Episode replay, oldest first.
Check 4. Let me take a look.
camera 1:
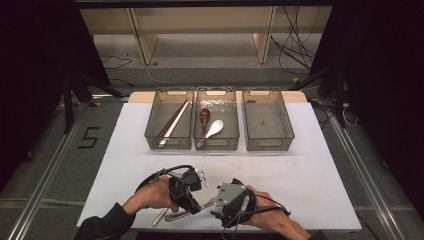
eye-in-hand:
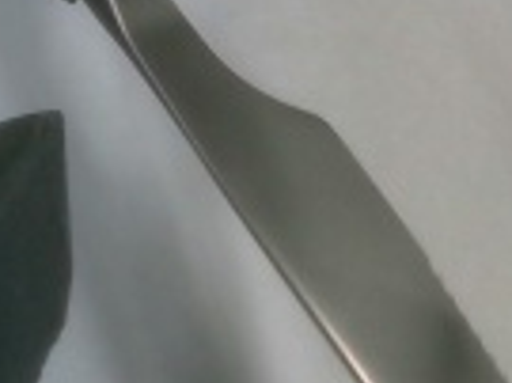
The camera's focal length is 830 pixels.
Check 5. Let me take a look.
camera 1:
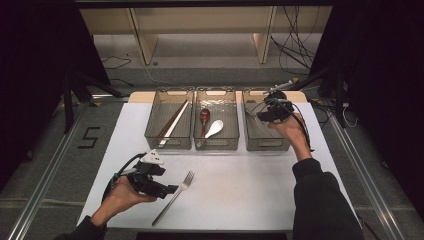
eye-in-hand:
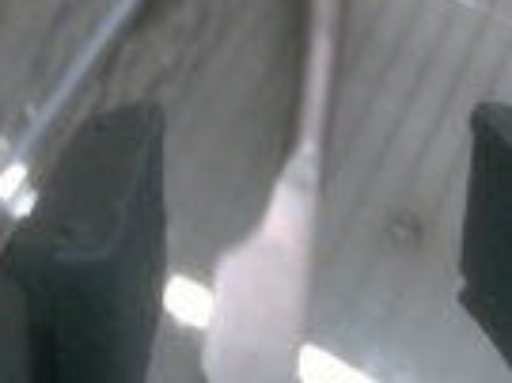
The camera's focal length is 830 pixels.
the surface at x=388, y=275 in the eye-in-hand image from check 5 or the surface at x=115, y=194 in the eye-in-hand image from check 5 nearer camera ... surface at x=115, y=194 in the eye-in-hand image from check 5
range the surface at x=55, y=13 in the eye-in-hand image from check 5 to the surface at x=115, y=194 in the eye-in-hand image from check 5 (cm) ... 13.5
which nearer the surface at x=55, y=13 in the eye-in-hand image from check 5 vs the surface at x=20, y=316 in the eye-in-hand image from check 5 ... surface at x=20, y=316 in the eye-in-hand image from check 5
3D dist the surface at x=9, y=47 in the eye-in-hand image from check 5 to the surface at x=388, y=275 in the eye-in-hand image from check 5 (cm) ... 11.6
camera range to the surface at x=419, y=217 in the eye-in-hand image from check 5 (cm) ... 23.4
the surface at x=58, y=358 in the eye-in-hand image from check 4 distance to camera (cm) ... 15.2
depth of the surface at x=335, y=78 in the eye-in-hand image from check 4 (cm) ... 18.4
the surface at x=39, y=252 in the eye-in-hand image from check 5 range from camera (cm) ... 7.3
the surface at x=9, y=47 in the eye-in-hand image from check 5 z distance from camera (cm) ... 18.8
